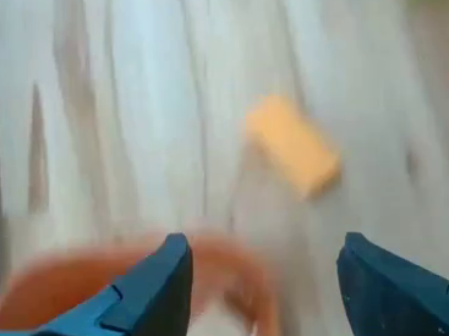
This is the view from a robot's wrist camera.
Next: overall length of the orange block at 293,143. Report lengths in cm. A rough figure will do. Approx. 6 centimeters.
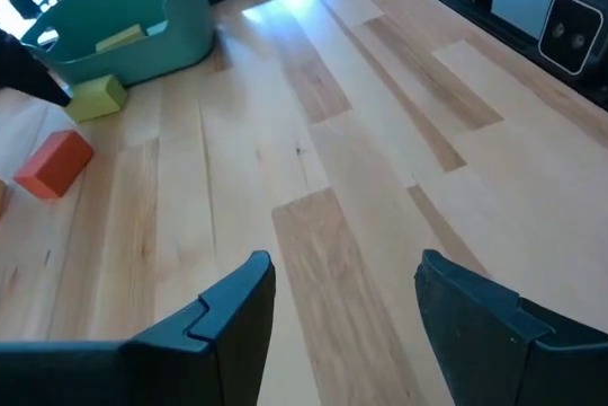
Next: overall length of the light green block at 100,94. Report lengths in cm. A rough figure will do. Approx. 6 centimeters.
